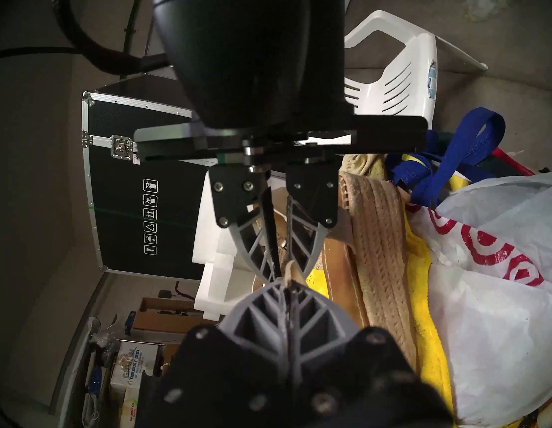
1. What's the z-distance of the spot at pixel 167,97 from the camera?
1096mm
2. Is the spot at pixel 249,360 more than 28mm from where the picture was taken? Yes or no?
Yes
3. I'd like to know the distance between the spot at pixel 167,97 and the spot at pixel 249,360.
1289mm
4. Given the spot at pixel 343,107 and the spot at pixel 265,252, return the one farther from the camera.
The spot at pixel 265,252
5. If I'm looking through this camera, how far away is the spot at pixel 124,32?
2222mm
